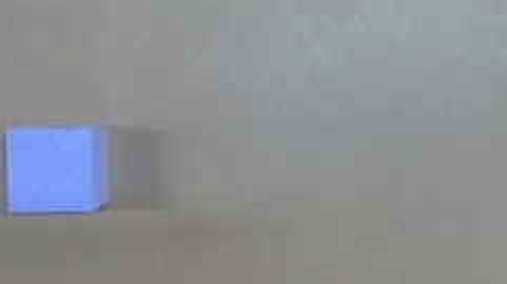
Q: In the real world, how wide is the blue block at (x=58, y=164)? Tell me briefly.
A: A gripper closing on the blue block at (x=58, y=164) needs an opening of about 6.9 centimetres.
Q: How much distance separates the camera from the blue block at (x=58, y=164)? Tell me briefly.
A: The distance from the camera to the blue block at (x=58, y=164) is 58.0 centimetres.
